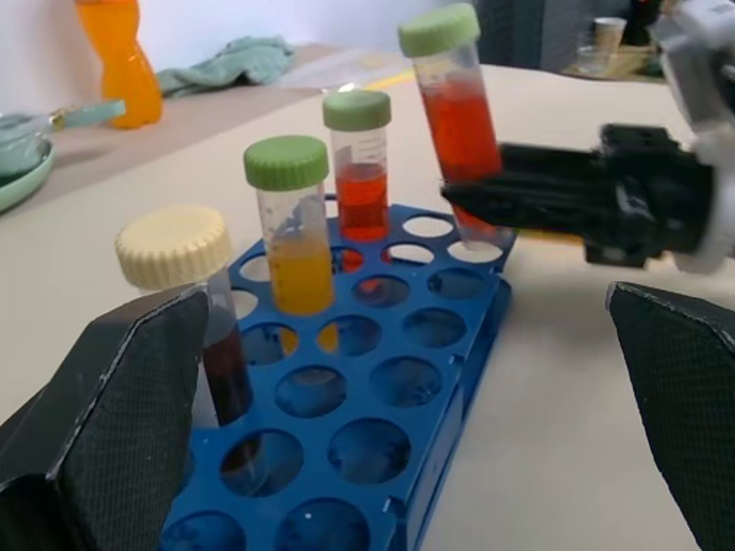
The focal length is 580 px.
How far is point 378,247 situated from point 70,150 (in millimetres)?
448

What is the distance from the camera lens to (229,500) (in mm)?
176

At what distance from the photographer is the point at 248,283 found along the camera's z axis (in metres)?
0.28

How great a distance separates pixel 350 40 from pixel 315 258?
33.73 inches

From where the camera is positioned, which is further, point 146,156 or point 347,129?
point 146,156

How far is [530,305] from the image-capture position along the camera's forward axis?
0.31m

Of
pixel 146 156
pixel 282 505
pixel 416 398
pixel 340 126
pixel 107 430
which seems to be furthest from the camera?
pixel 146 156

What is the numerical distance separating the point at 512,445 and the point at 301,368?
0.09 meters

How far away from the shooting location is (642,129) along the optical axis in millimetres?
258

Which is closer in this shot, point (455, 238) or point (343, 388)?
point (343, 388)

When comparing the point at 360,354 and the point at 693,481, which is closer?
the point at 693,481

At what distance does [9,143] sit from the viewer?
18.42 inches

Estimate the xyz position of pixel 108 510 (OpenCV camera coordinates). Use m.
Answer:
(-0.029, 0.026, 0.064)

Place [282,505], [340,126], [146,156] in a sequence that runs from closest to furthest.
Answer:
[282,505] < [340,126] < [146,156]

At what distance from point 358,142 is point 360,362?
11.7 cm

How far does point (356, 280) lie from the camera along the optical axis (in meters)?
0.28

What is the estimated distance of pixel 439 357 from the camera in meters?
0.23

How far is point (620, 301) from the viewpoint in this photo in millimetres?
99

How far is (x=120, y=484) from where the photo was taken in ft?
0.22

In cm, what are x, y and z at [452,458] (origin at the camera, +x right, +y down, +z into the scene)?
(3.4, 7.3, 23.2)

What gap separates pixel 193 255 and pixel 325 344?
0.09m

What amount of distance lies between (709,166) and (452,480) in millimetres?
166

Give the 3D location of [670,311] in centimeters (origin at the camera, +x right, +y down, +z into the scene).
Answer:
(4.3, 0.5, 8.2)
